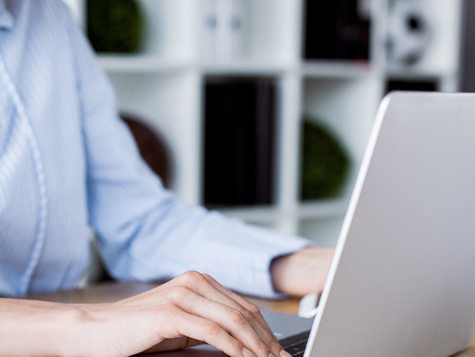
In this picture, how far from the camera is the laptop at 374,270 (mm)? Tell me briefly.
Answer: I'd estimate 723 mm.
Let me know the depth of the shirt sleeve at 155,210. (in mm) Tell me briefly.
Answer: The shirt sleeve at 155,210 sits about 1210 mm away.
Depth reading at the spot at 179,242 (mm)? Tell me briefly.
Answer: Somewhere near 1171 mm.
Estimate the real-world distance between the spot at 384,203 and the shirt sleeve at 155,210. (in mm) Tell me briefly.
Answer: It comes to 532 mm.
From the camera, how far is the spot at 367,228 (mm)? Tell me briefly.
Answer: The depth is 703 mm.
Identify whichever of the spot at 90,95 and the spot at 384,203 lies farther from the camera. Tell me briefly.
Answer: The spot at 90,95 sits farther back.
